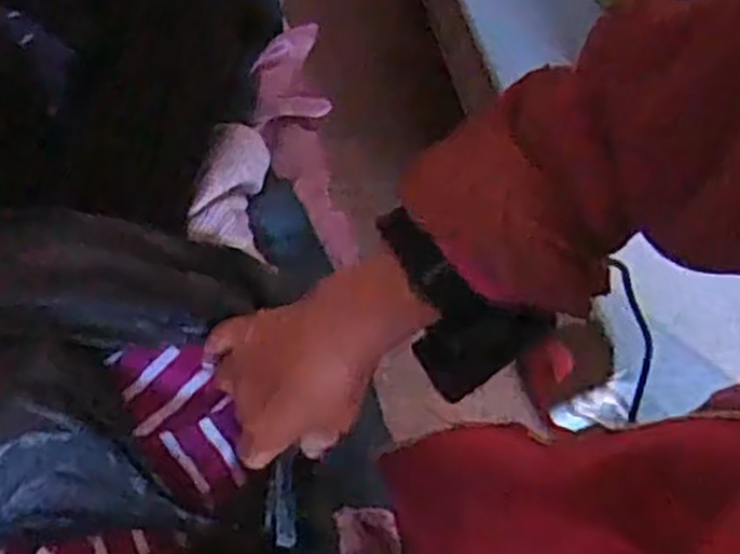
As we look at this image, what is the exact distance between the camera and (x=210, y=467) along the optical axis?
0.53 metres

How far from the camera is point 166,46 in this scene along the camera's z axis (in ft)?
3.20

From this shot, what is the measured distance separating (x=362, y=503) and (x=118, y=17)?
602 mm

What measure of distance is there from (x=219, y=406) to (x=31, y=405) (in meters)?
0.12

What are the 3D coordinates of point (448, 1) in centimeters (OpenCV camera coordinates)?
(10.4, -37.5, 114.0)

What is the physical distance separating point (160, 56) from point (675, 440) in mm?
725

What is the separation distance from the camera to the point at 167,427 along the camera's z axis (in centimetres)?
52.4

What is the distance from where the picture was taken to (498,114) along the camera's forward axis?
1.413ft

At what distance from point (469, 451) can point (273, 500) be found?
12.9 cm

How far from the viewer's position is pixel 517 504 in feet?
1.62

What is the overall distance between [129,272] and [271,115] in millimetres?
520

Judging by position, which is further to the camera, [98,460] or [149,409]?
[149,409]

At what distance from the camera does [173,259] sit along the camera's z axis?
1.869ft

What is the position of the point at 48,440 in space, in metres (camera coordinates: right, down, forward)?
(-0.177, 0.090, 0.450)

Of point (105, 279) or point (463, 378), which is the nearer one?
point (463, 378)

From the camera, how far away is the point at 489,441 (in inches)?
22.20

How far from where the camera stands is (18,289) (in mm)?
505

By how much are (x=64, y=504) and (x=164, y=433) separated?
0.07 meters

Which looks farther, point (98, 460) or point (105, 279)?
point (105, 279)

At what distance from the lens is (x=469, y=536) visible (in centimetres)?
55.3

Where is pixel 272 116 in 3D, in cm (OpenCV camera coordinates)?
(-12.2, -19.8, 102.2)
